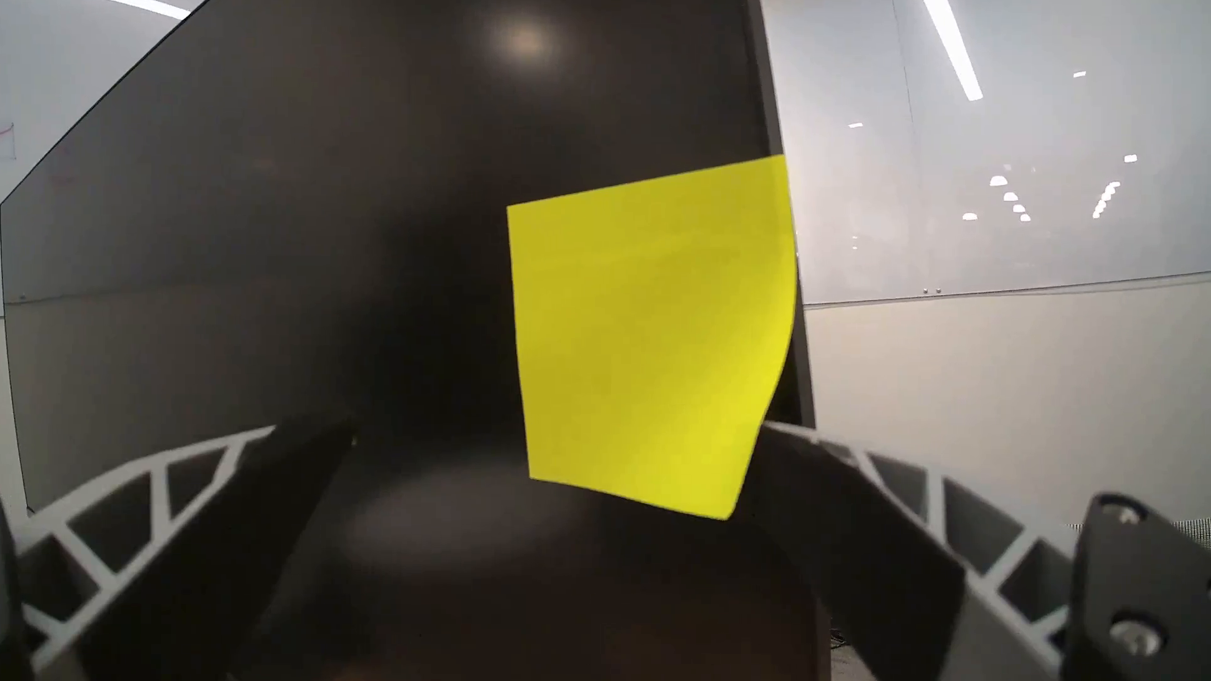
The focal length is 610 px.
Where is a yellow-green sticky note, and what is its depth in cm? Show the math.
Location: (644, 339)
Opposite edges: (647, 180), (671, 509)
Span in the image = √((671 − 647)² + (509 − 180)²) = 330 px
Actual span ≈ 7.6 cm
Distance from the camera = focal length × actual span / span in the image = 610 × 7.6 / 330 = 14.0 cm
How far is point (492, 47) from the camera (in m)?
0.170
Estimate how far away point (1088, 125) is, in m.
1.750
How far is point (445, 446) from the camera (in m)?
0.183
